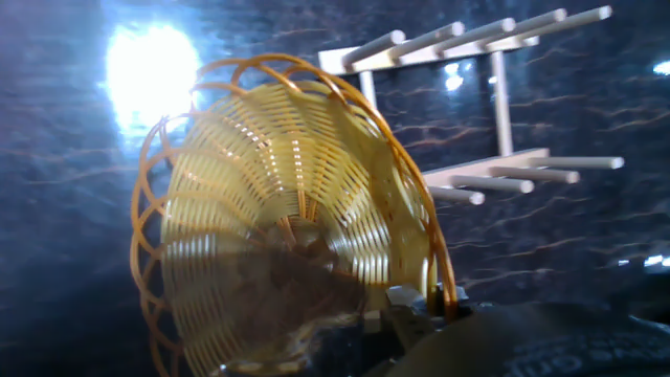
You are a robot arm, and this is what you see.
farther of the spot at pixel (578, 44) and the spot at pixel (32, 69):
the spot at pixel (578, 44)
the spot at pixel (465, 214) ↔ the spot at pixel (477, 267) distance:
0.055 m
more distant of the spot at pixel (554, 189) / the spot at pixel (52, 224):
the spot at pixel (554, 189)
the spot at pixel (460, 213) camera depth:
0.451 m
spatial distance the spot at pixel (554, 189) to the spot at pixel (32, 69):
0.465 m
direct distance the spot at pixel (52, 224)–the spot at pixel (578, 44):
0.496 m
